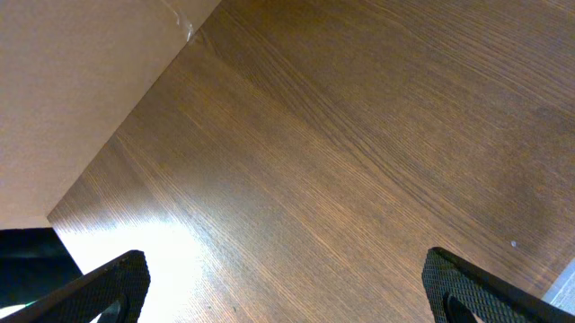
the spot at pixel (170, 15) depth from viewpoint: 16.4 inches
camera depth of the spot at pixel (363, 171): 13.9 inches
the spot at pixel (236, 279) camera range: 14.5 inches
point-to-point distance the spot at pixel (57, 150)–the spot at pixel (363, 45): 18.0 inches
distance from camera to the spot at pixel (363, 45): 15.2 inches
the spot at pixel (259, 57) depth value: 16.8 inches
camera range to the spot at pixel (57, 150): 16.5 inches
range to the spot at pixel (158, 72): 18.2 inches
